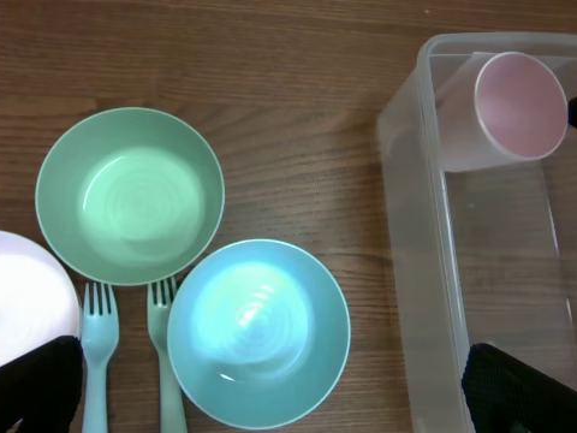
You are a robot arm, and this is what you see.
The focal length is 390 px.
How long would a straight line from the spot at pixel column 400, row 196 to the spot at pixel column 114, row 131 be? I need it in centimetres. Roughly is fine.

22 cm

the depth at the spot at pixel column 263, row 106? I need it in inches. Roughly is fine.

13 in

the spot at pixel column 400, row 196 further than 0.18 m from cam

yep

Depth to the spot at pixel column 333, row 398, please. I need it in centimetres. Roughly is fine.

30 cm

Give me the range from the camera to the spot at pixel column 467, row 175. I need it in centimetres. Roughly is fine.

36 cm

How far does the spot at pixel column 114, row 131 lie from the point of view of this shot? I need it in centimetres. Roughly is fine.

27 cm

